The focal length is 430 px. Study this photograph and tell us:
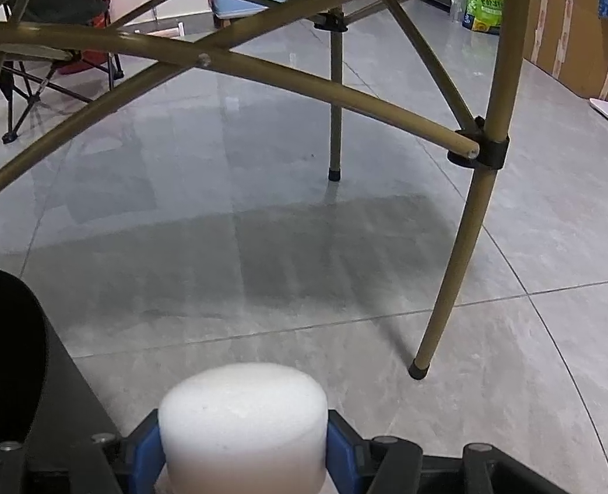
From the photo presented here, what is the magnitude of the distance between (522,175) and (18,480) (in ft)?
3.299

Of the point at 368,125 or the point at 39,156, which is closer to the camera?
the point at 39,156

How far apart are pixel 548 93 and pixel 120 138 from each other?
4.705 ft

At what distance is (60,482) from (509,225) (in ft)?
2.629

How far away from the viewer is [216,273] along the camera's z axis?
0.619 meters

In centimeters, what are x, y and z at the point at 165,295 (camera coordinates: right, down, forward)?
(-19.4, 6.6, 58.5)

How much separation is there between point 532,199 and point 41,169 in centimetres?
107.1

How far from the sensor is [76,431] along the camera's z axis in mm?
204

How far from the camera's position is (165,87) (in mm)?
1175

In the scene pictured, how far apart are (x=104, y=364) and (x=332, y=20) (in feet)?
1.894

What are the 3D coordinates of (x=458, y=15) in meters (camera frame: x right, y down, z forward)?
(0.888, -1.315, 2.072)

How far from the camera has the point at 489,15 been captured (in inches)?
75.57

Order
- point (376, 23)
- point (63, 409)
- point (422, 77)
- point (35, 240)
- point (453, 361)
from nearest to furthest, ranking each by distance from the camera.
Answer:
point (63, 409) → point (453, 361) → point (35, 240) → point (422, 77) → point (376, 23)

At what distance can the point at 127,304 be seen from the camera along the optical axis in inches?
22.44

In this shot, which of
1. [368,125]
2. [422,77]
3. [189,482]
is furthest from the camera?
[422,77]

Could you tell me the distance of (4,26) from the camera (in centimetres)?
16.9

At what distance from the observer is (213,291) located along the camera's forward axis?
1.945 ft

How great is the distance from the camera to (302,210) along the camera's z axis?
2.407 feet

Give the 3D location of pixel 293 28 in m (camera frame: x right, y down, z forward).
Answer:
(-0.017, -0.930, 1.676)

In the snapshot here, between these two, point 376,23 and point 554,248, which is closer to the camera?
point 554,248

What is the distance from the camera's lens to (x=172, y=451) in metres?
0.100

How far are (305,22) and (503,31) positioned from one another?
1.765 metres

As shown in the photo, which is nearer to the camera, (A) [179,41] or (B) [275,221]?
(A) [179,41]
